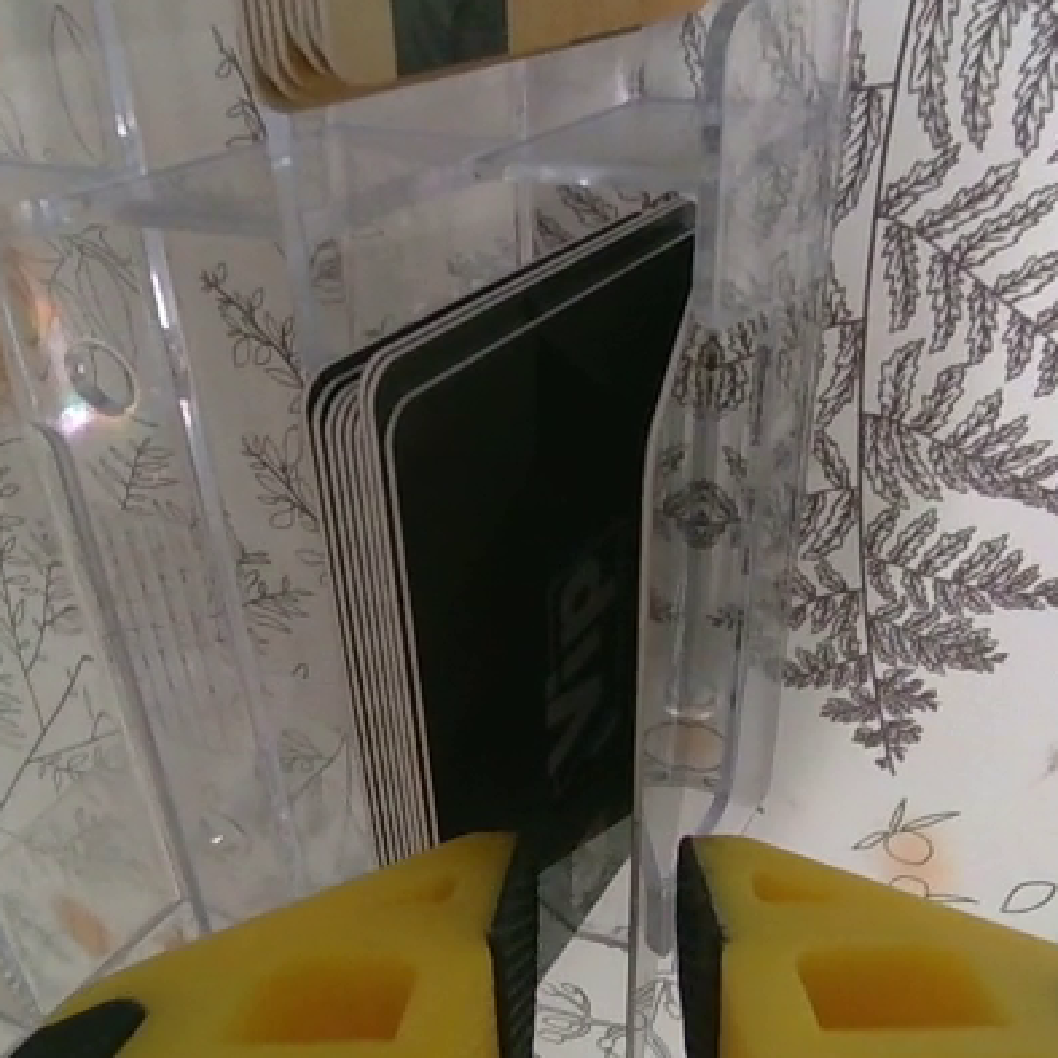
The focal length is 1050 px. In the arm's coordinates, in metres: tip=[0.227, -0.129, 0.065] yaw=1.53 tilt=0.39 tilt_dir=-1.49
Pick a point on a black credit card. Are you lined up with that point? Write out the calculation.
Black credit card: pixel (524, 581)
Spot straight below the gripper: (756, 578)
Gap right in the picture ≈ -0.013 m
Gap up in the picture ≈ 0.021 m
Picture right, in the arm's axes = (cos(yaw), sin(yaw)) = (cos(1.53), sin(1.53)) = (0.041, 0.999)
Picture up, in the arm's axes = (-sin(yaw), cos(yaw)) = (-0.999, 0.041)
Move = gap right × picture right + gap up × picture up = -0.013 × (0.041, 0.999) + 0.021 × (-0.999, 0.041) = (-0.022, -0.012) m
Goal = tip + move = (0.227, -0.129) + (-0.022, -0.012) = (0.205, -0.141) m
Distance to move = √((-0.022)² + (-0.012)²) = 0.025 m
Lined up (within 0.02 m)? 0.025 ≥ 0.02, so no
